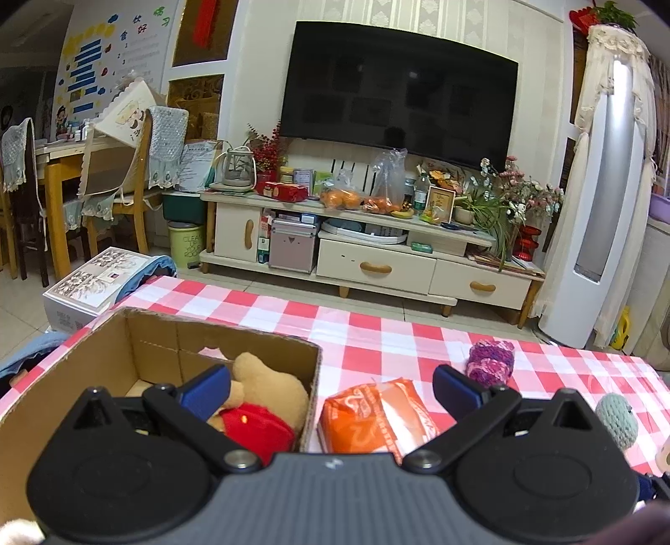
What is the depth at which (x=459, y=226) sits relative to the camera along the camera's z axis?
133.5 cm

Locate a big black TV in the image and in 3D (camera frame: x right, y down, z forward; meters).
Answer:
(398, 92), at (0.309, -0.956, 1.249)

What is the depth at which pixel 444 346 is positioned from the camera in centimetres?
45.8

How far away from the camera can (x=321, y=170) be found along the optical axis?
1.501 m

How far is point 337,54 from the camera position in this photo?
1197 mm

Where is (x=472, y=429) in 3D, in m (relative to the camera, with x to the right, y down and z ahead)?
(0.036, 0.035, 0.069)

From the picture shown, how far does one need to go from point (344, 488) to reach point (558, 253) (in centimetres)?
159.5

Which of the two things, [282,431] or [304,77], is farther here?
[304,77]

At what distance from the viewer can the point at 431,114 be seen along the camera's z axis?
1270 mm

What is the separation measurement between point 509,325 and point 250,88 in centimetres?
181.8

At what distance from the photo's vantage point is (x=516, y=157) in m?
1.320

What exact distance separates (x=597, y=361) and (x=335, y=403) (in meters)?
0.561

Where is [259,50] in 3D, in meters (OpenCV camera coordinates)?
(-0.394, -1.289, 1.252)

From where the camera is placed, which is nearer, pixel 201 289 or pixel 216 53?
pixel 201 289

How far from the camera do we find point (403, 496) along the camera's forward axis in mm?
49

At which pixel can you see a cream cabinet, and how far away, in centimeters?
(368,251), 134.0 centimeters

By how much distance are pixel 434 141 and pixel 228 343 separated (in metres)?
1.436

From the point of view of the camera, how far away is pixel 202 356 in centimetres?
27.3

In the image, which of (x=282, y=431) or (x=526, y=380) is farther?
(x=526, y=380)
